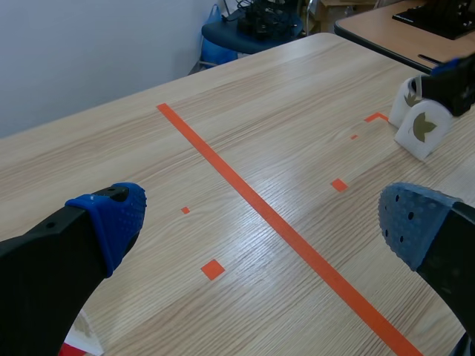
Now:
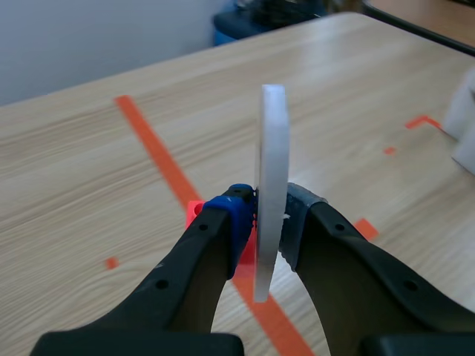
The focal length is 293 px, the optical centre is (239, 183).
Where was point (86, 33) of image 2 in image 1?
[95, 47]
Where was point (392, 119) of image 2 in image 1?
[356, 116]
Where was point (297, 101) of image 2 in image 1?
[289, 104]
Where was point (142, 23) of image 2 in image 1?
[141, 36]
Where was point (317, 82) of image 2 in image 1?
[302, 90]
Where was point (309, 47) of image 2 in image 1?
[294, 63]
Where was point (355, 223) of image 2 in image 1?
[332, 182]
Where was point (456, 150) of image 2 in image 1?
[396, 134]
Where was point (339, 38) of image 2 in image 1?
[316, 55]
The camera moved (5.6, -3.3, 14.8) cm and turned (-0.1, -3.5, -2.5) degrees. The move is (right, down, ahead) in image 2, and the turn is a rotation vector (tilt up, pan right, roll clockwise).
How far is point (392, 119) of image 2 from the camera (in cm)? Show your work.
Match in image 1: (356, 116)
Lens distortion: small
With the camera's turn undone = (356, 116) rotated by (0.1, 3.5, 2.5) degrees = (380, 119)
Disparity in x = 380 - 392 = -12 px
Pixels from centre = 380 - 239 = 141 px
Depth = (focal length * move right - pixels from centre * move ahead) / disparity = (293 * 5.6 - 141 * 14.8) / (-12) = (1640.8 - 2086.8) / (-12) = -446 / (-12) = 37.2 cm
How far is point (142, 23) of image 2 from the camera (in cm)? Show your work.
Match in image 1: (141, 36)
Lens distortion: small
With the camera's turn undone = (141, 36) rotated by (0.1, 3.5, 2.5) degrees = (167, 34)
Disparity in x = 167 - 142 = 25 px
Pixels from centre = 167 - 239 = -72 px
Depth = (focal length * move right - pixels from centre * move ahead) / disparity = (293 * 5.6 - (-72) * 14.8) / 25 = (1640.8 - (-1065.6)) / 25 = 2706.4 / 25 = 108.3 cm
